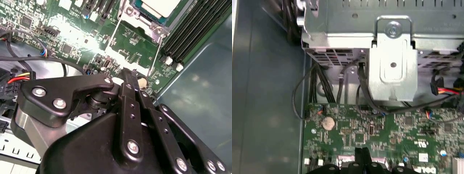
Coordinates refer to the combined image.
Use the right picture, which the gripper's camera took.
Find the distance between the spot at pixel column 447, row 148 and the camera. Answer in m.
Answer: about 0.211 m
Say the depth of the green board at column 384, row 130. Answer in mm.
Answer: about 219 mm
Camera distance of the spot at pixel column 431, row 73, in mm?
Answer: about 233 mm
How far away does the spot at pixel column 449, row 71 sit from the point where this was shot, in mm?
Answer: about 231 mm
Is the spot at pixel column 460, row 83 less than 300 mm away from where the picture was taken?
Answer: yes
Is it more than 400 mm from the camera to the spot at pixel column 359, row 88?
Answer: no
